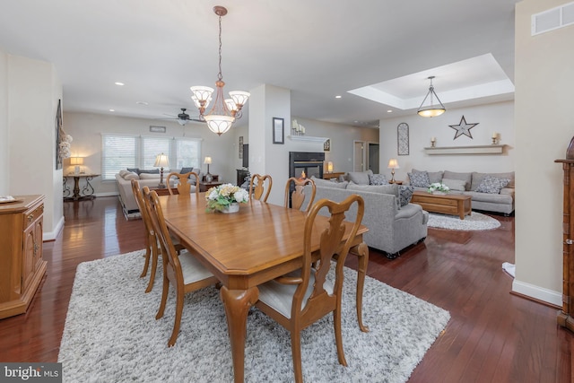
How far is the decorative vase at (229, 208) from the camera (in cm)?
226.0
